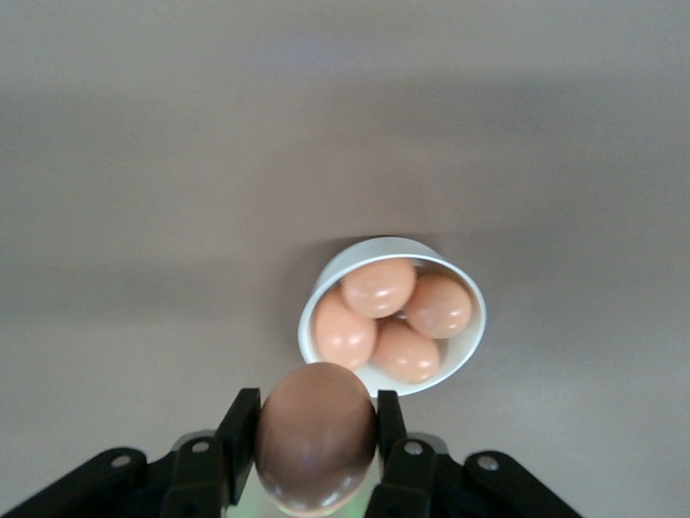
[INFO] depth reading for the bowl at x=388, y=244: 26.4 cm
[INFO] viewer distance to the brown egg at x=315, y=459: 13.2 cm
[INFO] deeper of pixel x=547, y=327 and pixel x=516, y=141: pixel x=547, y=327
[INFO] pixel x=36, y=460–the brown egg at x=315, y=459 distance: 37.5 cm
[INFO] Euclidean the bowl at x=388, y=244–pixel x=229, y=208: 10.3 cm
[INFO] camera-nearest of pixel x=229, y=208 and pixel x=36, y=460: pixel x=229, y=208
